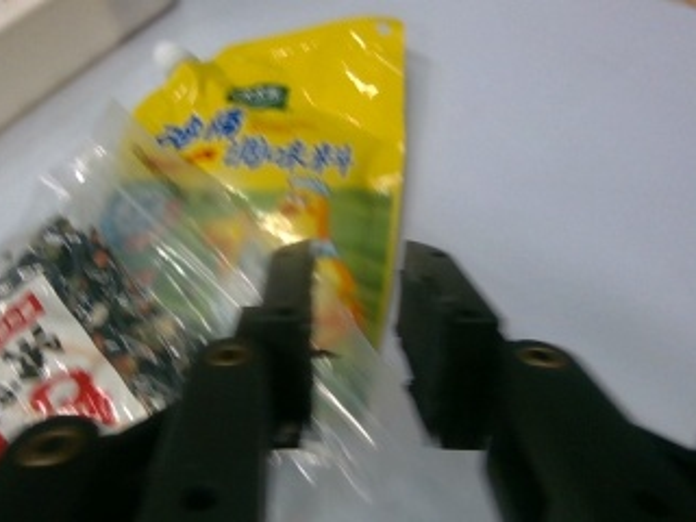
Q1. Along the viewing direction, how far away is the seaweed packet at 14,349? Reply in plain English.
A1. I'd estimate 15.9 cm.

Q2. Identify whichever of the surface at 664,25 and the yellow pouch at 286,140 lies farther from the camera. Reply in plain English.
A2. That's the surface at 664,25.

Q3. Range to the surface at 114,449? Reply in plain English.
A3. Estimated at 5.9 cm.

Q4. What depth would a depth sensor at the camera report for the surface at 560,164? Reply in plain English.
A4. Estimated at 22.7 cm.

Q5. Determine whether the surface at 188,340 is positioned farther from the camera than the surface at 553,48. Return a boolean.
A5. False

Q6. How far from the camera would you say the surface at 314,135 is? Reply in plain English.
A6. Its depth is about 22.4 cm.

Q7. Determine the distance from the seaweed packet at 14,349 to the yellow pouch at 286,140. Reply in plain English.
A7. Estimated: 14.1 cm.

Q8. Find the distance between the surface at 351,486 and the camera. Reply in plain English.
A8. Maybe 16.9 cm.

